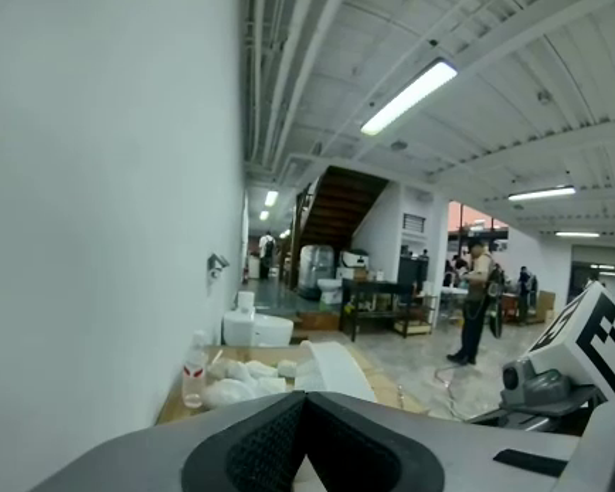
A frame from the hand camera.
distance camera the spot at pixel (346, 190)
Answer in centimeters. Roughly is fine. It's roughly 405 centimeters from the lens.
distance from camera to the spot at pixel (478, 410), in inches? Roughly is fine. That's 46 inches.
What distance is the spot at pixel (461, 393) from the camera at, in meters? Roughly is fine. The depth is 1.43 meters.
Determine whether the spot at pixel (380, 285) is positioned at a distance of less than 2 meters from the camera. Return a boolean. false
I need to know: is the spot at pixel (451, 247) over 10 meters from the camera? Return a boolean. false
